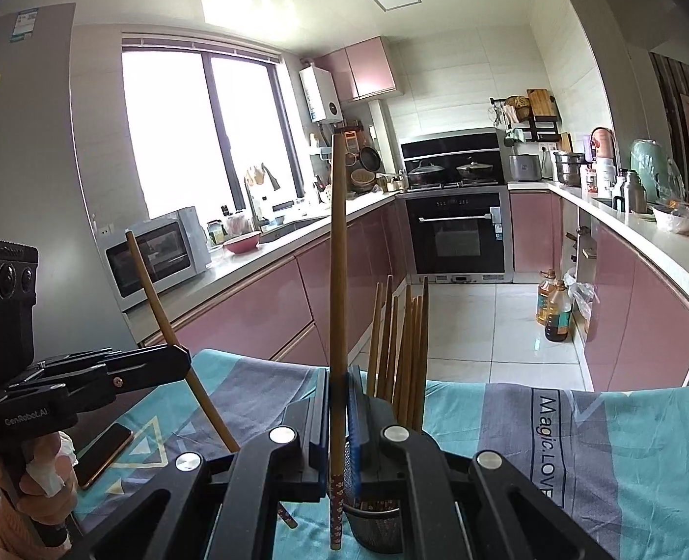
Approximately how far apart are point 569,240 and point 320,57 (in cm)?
260.7

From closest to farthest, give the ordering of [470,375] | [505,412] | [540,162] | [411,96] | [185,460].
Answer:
[185,460]
[505,412]
[470,375]
[540,162]
[411,96]

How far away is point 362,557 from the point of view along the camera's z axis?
18.0 centimetres

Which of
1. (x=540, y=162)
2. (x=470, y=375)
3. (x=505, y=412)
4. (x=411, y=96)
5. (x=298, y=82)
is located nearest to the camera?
(x=505, y=412)

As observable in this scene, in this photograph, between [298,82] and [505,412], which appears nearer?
[505,412]

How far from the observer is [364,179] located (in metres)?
2.756

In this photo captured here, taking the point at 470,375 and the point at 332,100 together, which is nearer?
the point at 470,375

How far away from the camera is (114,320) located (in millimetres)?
520

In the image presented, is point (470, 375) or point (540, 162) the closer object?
point (470, 375)

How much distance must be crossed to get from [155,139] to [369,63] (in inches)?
75.87

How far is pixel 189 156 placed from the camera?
150.2 cm

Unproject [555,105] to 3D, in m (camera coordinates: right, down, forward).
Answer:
(1.826, -1.557, 1.808)

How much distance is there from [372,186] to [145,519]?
287.2 cm

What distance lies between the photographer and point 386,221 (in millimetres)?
2276

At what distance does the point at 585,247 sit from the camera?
1223mm

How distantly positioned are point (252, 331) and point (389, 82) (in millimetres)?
2364

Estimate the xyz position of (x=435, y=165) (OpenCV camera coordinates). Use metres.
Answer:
(0.781, -0.990, 2.379)

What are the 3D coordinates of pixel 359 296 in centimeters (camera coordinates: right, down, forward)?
(8.8, 9.8, 179.5)

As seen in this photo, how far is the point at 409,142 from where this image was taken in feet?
8.322

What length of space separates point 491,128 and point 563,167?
2.897 feet

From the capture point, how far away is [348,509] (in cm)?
15.6

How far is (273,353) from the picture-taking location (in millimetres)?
1100

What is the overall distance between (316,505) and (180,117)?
1924 mm
